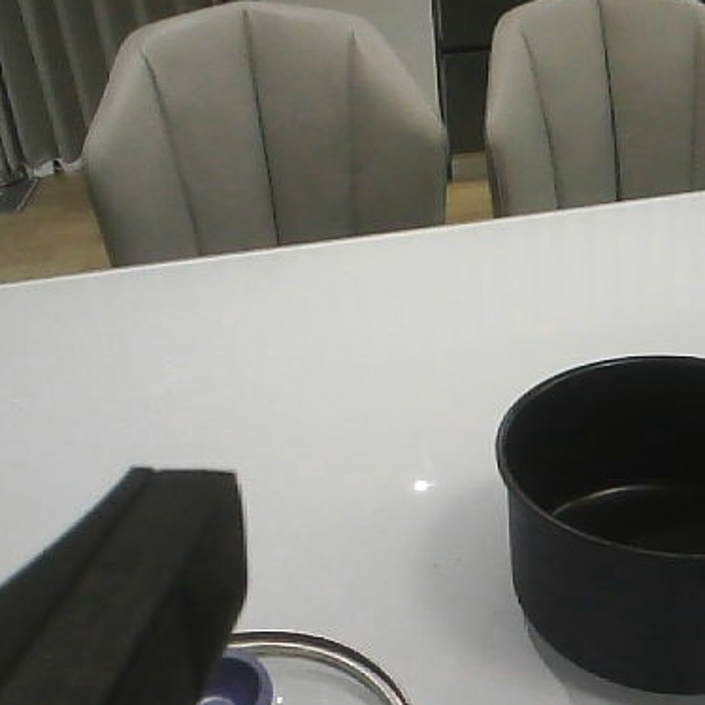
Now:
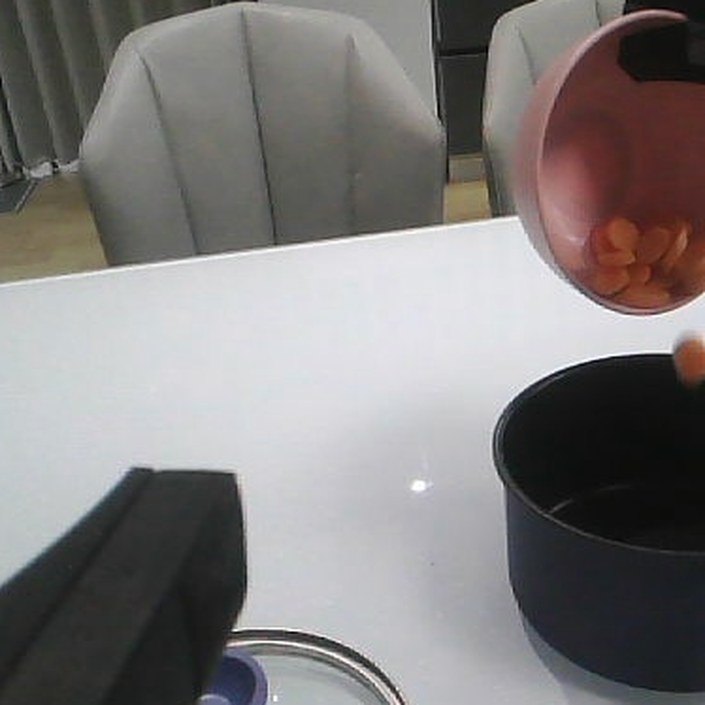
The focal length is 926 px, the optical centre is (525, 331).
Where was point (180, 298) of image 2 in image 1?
[182, 299]
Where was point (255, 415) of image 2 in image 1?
[258, 416]
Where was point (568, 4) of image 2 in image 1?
[570, 3]
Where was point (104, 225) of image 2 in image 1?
[107, 225]
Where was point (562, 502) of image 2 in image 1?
[565, 504]
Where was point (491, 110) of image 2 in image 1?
[493, 109]
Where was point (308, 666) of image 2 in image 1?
[312, 668]
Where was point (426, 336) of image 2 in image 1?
[429, 337]
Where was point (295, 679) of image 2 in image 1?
[299, 681]
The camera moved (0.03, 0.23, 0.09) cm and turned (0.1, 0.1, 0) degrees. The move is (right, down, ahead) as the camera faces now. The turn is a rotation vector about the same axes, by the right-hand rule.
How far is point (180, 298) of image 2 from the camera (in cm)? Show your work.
Same point in image 1: (182, 299)
Lens distortion: small
With the camera's turn undone = (182, 299) rotated by (-0.1, -0.1, 0) degrees = (180, 301)
Parallax in y = 301 - 298 = 3 px, too small to triangulate
Depth by eye ≈ 81.8 cm
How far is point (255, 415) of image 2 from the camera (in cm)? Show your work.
Same point in image 1: (258, 416)
Lens distortion: small
With the camera's turn undone = (258, 416) rotated by (-0.1, -0.1, 0) degrees = (256, 418)
Parallax in y = 418 - 415 = 3 px, too small to triangulate
Depth by eye ≈ 64.1 cm
